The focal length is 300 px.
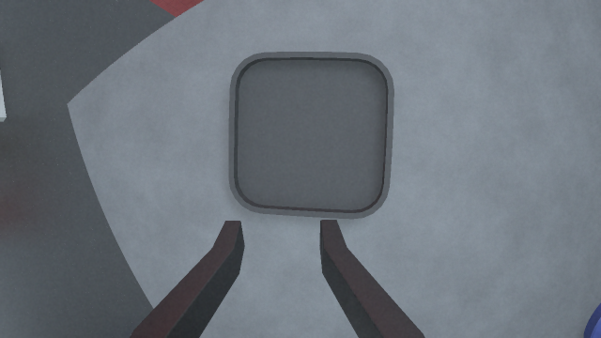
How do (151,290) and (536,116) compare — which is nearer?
(536,116)

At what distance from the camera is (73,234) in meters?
1.04

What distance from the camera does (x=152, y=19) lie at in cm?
86.6

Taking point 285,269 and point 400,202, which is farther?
point 285,269

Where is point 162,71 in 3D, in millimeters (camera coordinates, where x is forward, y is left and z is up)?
(258, 135, 95)

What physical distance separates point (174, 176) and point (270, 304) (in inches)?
6.27

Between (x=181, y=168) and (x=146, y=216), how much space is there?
7.2cm

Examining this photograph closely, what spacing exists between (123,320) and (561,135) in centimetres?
155.4

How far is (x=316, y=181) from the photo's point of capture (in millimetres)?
251

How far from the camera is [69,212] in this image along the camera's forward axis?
3.360ft

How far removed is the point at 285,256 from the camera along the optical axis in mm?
267

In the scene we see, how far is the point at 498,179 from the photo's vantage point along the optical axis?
23.3cm

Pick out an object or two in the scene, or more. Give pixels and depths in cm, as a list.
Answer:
- tray [311, 133]: 24.6 cm

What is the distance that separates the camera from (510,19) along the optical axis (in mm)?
210

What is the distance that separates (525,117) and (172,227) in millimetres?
365

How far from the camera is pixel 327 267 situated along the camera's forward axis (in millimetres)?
106

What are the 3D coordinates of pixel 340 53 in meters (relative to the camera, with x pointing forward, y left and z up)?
(0.225, -0.032, 0.093)

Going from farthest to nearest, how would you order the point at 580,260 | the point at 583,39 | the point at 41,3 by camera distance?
the point at 41,3, the point at 580,260, the point at 583,39
